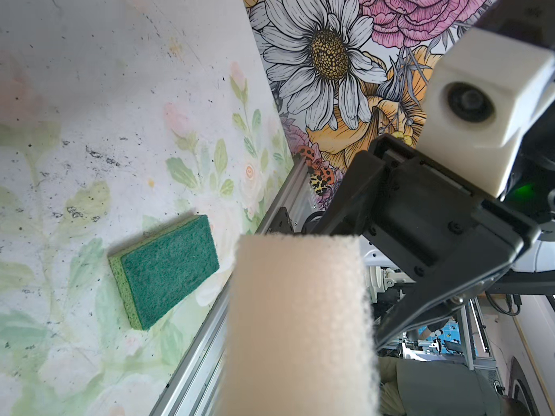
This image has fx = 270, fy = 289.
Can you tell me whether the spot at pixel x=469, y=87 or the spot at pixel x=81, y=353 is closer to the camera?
spot at pixel x=469, y=87
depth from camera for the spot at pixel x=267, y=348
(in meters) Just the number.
0.062
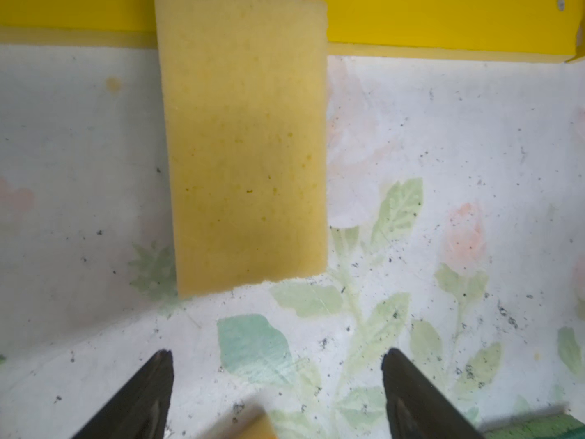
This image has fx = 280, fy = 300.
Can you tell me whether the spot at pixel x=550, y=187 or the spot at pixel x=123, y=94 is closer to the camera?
spot at pixel x=123, y=94
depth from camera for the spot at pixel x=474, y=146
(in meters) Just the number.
0.204
